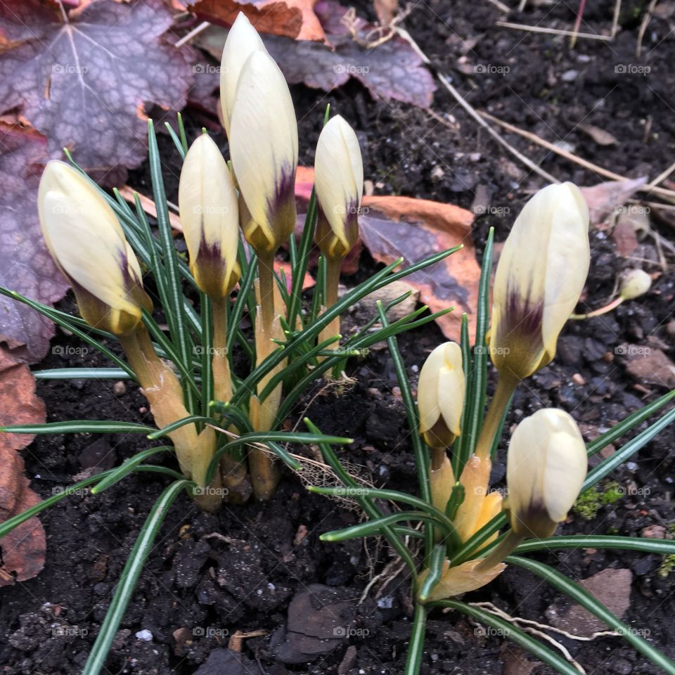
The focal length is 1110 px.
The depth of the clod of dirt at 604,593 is 7.8 inches.
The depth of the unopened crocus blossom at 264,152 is 6.5 inches.
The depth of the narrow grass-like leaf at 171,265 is 7.4 inches.
